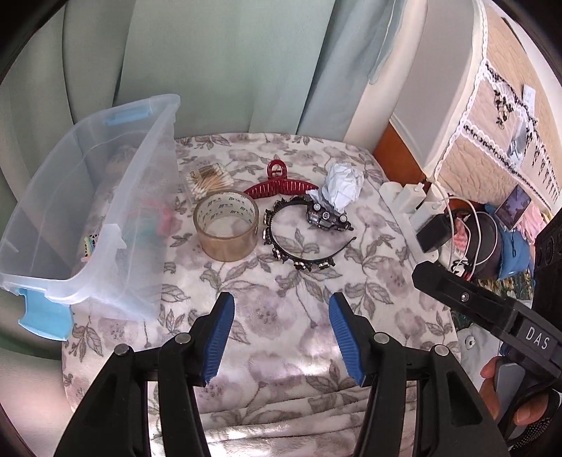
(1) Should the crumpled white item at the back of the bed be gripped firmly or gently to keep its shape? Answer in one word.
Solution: gently
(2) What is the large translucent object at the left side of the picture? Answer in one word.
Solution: bin
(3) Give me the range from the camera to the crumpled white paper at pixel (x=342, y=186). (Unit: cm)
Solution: 28.7 centimetres.
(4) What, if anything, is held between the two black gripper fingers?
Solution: nothing, the gripper is empty
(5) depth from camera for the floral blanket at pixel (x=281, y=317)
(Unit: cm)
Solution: 25.4 centimetres.
